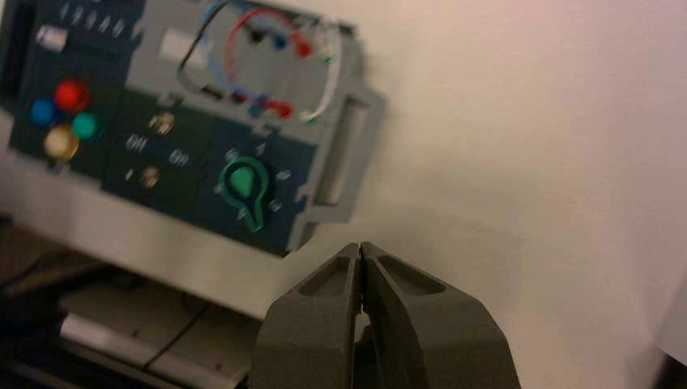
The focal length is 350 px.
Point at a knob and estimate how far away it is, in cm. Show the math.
Position in the image: (61, 143)
Edge pixels: (54, 158), (69, 127)
Size in the image = √((69 - 54)² + (158 - 127)²) = 34 px
Actual size ≈ 3.3 cm
Depth = focal length · actual size / size in the image = 350 · 3.3 / 34 = 34.0 cm
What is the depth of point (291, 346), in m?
0.07
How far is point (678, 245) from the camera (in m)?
0.36
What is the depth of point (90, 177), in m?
0.34
